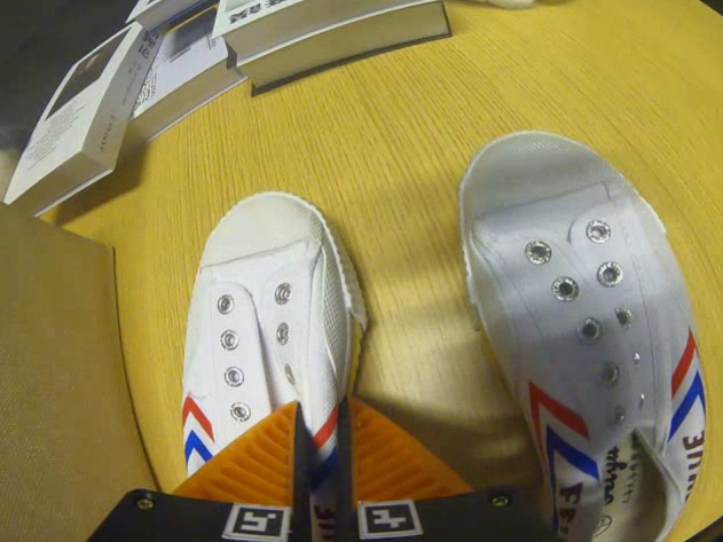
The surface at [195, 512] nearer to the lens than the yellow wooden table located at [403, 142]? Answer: yes
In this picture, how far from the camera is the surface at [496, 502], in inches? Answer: roughly 2.7 inches
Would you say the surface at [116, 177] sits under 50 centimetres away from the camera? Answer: yes
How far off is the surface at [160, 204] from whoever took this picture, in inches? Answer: roughly 10.5 inches
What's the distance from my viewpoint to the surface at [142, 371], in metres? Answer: roughly 0.229 metres
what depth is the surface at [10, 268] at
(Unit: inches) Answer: roughly 6.2 inches
